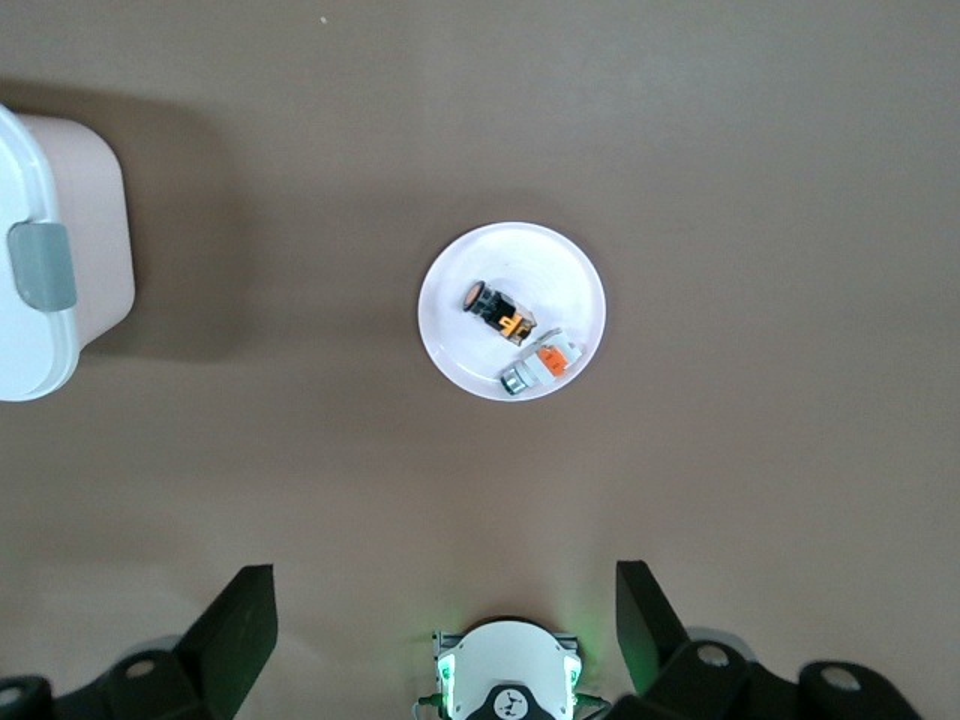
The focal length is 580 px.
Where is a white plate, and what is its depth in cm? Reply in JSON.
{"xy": [525, 261], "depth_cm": 56.4}
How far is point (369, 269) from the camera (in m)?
0.577
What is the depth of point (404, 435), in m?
0.645
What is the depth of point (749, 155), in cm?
53.1
